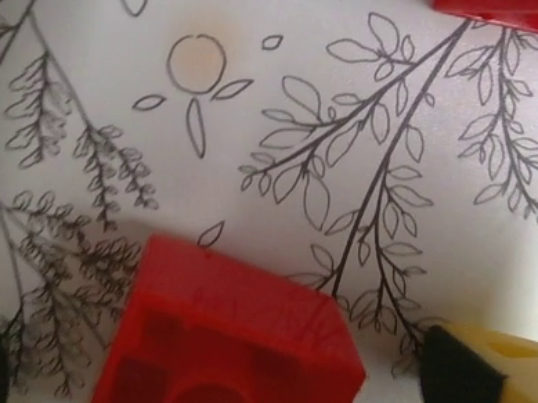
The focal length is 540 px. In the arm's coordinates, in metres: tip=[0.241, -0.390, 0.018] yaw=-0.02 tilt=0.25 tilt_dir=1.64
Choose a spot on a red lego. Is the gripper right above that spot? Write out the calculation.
Red lego: at (233, 375)
Spot straight below the gripper: (212, 351)
Gap right in the image ≈ 0.003 m
Gap up in the image ≈ 0.010 m, ignoring height (the point only appears below the landing spot because of the viewpoint)
Image right, in the arm's axes = (cos(yaw), sin(yaw)) = (cos(-0.02), sin(-0.02)) = (1.000, -0.020)
Image up, in the arm's axes = (-sin(yaw), cos(yaw)) = (0.020, 1.000)
Move = gap right × image right + gap up × image up = 0.003 × (1.000, -0.020) + 0.010 × (0.020, 1.000) = (0.003, 0.010) m
New position = tip + move = (0.241, -0.390) + (0.003, 0.010) = (0.244, -0.380) m
Distance to move = √(0.003² + 0.010²) = 0.010 m
Lined up (within 0.02 m)? 0.010 < 0.02, so yes
